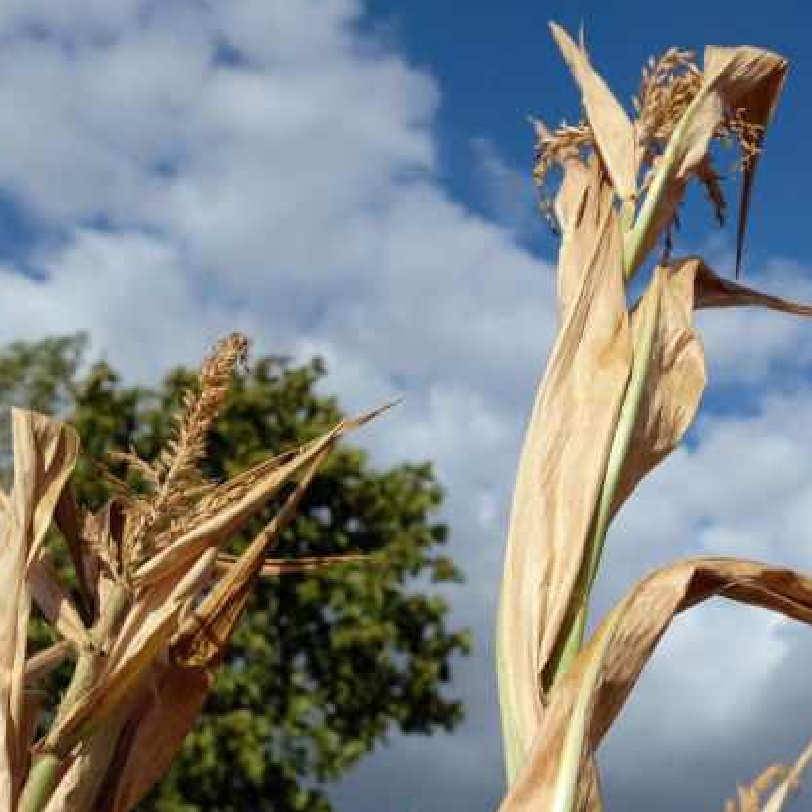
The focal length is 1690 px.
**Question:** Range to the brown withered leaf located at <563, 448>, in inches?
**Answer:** Maybe 35.5 in.

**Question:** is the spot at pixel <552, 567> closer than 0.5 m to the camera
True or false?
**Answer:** false

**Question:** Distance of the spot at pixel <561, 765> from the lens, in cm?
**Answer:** About 79.7 cm from the camera.

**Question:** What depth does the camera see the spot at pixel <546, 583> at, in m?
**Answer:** 0.867 m or so.

